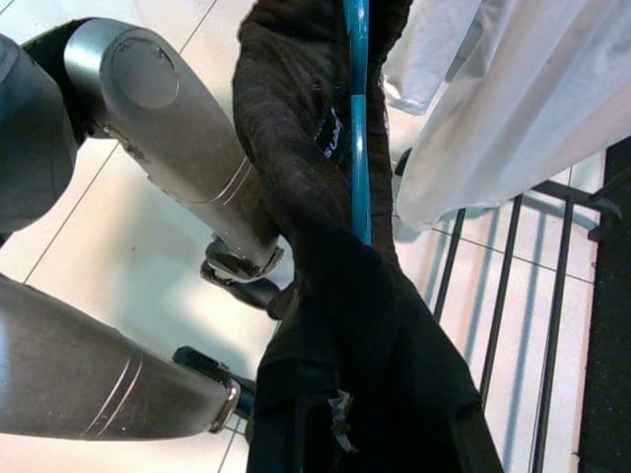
> Who is nearer to the camera, the point at x=602, y=101 or the point at x=204, y=341?
the point at x=602, y=101
> From this vantage point, how far off is the point at x=103, y=82?
roughly 26.1 centimeters
> How far from the camera would you say the point at x=85, y=193 is?
roughly 89.6 centimeters
